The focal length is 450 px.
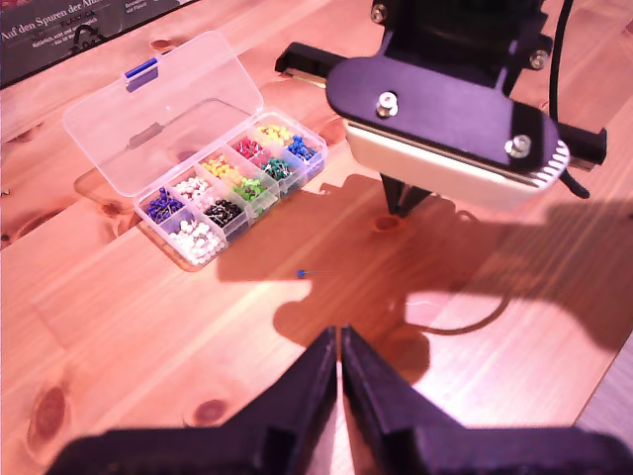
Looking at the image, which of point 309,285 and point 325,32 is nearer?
point 309,285

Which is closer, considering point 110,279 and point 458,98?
point 458,98

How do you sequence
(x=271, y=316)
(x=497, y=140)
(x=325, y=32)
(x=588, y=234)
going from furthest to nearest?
(x=325, y=32) > (x=588, y=234) > (x=271, y=316) > (x=497, y=140)

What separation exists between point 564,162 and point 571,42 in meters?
0.343

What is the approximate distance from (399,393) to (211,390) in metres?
0.177

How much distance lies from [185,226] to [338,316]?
0.375ft

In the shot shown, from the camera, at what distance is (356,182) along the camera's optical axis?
322 millimetres

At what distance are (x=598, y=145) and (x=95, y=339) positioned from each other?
28.5 centimetres

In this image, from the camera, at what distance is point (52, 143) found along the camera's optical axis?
1.130 ft

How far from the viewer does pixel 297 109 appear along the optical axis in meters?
0.365

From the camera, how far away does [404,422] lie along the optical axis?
0.262 ft

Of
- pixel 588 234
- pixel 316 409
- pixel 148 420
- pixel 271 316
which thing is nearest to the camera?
pixel 316 409

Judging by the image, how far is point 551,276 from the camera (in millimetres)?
279

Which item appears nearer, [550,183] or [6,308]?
[550,183]

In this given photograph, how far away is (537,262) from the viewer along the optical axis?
0.934 ft

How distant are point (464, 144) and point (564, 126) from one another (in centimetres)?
10.6

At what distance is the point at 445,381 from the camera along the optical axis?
24.5 cm

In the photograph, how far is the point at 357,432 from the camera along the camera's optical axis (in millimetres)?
101

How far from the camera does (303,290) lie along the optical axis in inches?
10.83

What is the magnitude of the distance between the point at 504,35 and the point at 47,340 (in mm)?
279

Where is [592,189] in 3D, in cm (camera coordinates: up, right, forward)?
(3.8, 19.0, 31.7)

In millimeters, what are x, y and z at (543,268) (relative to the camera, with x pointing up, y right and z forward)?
(-16, 138, 282)

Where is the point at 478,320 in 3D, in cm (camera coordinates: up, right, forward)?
(-4.5, 9.1, 26.4)
